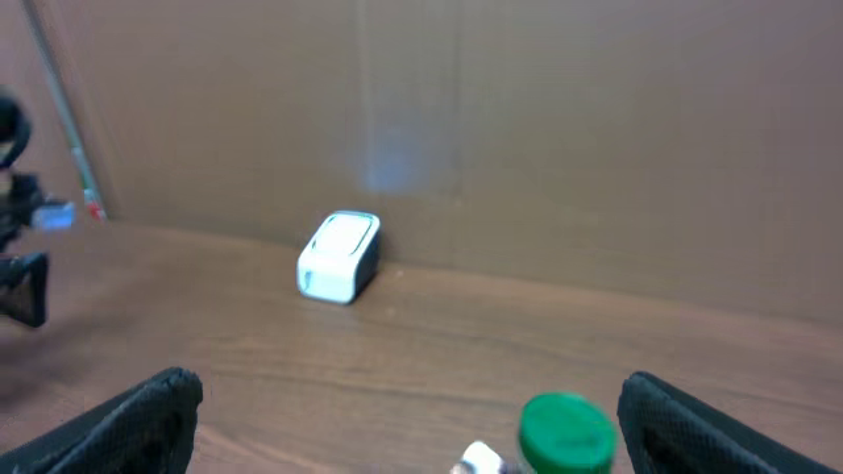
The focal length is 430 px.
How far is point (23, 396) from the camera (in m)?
0.451
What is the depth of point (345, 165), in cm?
69.2
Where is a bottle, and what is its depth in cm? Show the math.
Location: (567, 429)
Opposite edges: (518, 433), (614, 433)
Size in the image = 614 − 518 = 96 px
Actual size ≈ 6.7 cm
Distance from the camera = focal length × actual size / size in the image = 430 × 6.7 / 96 = 30.0 cm
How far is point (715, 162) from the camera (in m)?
0.519
